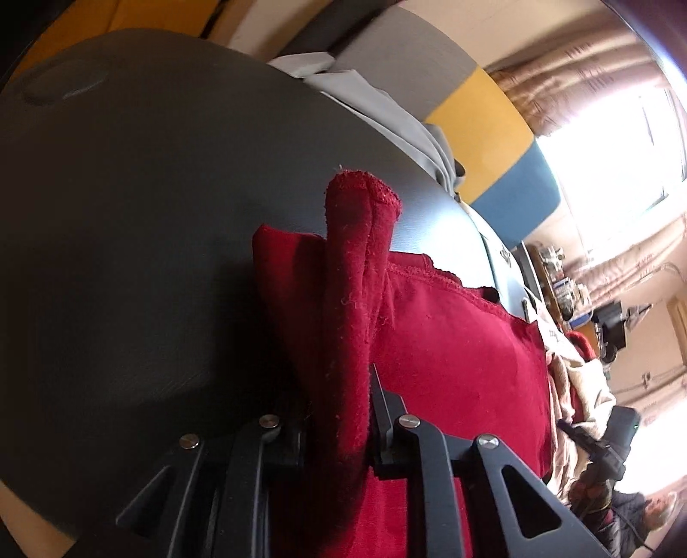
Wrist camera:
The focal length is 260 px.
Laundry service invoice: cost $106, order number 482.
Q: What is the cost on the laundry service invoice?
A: $106
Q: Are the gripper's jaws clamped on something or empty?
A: They are clamped on a fold of fabric.
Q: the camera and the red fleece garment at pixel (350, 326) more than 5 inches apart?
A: no
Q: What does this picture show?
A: A gripper with black jaws pinches a piece of red fabric over a dark surface, with a bright window and a cluttered room in the background.
